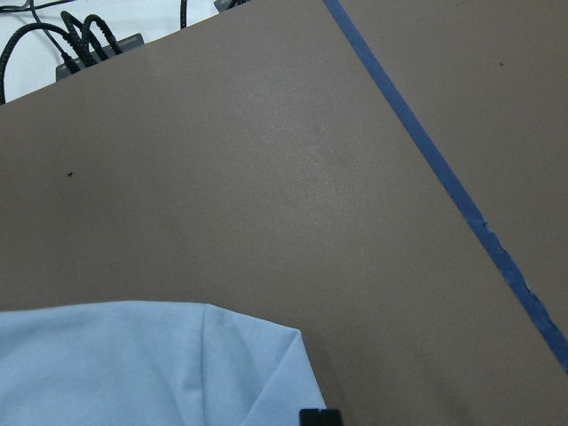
Judge whether the spot at (547, 240) lies more than 50 cm away from the camera. nope
What's the distance to the spot at (277, 161) from the camera position, in cm? Digits only. 26
Which has the larger distance to the camera, the spot at (256, 97) or the spot at (295, 410)? spot at (256, 97)
Quick one: depth of the spot at (83, 236), in cm? Digits only. 25
